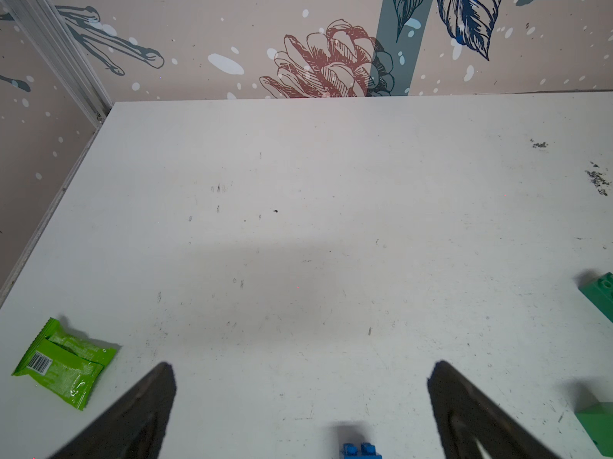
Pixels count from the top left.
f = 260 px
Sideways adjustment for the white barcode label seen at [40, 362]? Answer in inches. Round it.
10 in to the left.
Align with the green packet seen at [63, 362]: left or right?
Left.
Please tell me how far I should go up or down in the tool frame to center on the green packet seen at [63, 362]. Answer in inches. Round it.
6 in down.
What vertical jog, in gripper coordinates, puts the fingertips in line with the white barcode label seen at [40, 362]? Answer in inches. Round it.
6 in down.
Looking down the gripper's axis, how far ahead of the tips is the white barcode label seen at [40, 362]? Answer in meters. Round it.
0.11 m.
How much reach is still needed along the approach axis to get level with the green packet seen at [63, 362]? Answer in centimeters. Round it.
11 cm.
